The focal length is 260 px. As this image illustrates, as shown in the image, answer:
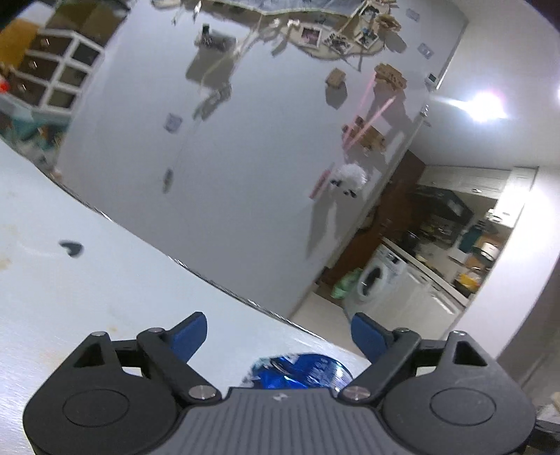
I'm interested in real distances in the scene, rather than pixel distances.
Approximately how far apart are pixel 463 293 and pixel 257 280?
1.401m

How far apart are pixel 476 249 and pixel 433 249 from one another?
1.032 metres

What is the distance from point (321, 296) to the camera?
2810mm

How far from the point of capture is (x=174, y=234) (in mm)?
829

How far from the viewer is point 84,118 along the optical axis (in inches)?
26.92

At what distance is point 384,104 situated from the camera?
685 millimetres

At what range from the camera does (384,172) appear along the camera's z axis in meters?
0.769

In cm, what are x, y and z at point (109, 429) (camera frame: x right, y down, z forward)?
(-4.0, 4.1, 4.1)

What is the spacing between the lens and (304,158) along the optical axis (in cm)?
75.0

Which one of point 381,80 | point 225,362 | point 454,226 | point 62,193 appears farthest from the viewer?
point 454,226

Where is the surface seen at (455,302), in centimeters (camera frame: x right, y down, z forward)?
(117.4, 31.1, 143.0)

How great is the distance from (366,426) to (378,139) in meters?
0.815

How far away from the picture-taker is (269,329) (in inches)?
11.59

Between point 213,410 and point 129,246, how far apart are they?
269 millimetres

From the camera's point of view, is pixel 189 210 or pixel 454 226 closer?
pixel 189 210

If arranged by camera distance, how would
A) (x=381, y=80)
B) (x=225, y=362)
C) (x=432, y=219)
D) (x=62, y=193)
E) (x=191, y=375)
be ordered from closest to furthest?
(x=191, y=375)
(x=225, y=362)
(x=62, y=193)
(x=381, y=80)
(x=432, y=219)

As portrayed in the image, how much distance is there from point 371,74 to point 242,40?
1.421 feet

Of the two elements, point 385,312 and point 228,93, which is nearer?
point 228,93

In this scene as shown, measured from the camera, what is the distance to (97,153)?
0.732 metres

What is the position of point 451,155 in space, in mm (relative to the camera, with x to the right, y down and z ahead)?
(1693, -979, 2026)

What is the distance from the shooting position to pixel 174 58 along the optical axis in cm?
63.7

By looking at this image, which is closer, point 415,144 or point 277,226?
point 277,226

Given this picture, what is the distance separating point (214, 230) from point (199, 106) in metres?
0.409
